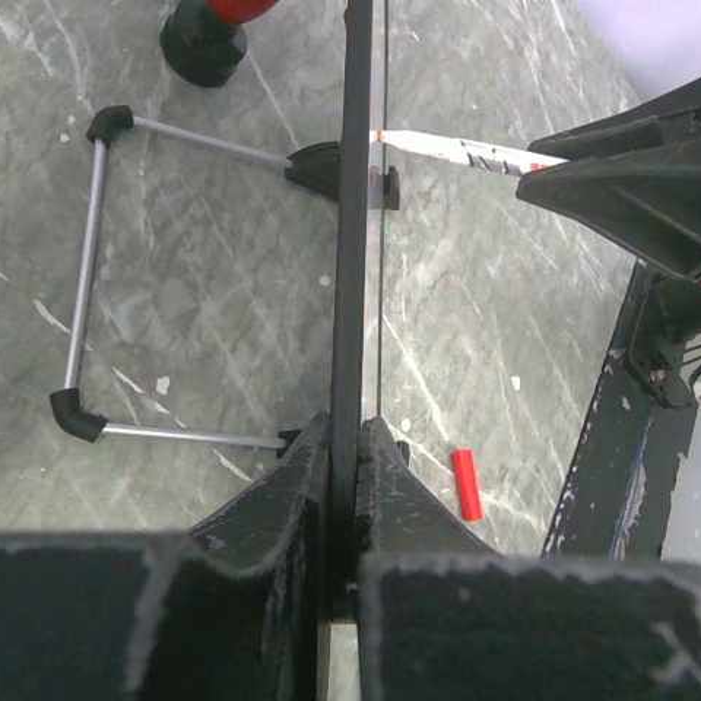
### Is the pointing axis of your fingers within 2.5 cm of the white marker?
No

### Give me the depth of the white marker. Report lengths in centimetres.
24.8

